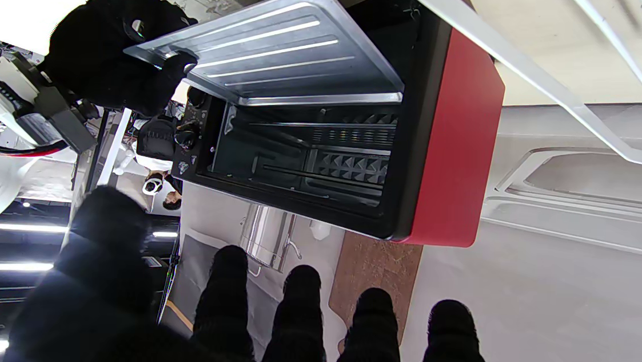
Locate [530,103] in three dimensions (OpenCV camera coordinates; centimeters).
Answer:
(26.3, -9.8, 40.6)

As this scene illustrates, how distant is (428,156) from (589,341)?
0.35 metres

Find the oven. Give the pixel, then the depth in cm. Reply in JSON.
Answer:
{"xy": [454, 138], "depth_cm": 23.4}

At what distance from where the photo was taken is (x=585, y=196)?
0.38 m

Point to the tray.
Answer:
(283, 46)

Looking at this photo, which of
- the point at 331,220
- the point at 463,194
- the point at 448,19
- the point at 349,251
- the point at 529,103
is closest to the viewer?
the point at 448,19

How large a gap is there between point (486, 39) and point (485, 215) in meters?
0.38

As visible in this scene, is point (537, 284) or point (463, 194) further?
point (537, 284)

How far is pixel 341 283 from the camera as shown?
1.878 ft

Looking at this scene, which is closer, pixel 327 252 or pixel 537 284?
pixel 537 284

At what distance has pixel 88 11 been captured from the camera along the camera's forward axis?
244mm

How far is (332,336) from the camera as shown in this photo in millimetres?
571

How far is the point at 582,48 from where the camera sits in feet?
0.90

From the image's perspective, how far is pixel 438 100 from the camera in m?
0.20

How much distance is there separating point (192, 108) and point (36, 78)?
6.29 inches

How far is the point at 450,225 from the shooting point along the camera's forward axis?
0.26 m

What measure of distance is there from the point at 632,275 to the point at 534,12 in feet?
1.02

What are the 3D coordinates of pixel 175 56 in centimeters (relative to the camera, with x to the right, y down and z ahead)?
(-13.3, -11.3, 27.6)

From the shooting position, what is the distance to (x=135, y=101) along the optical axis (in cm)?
28.9
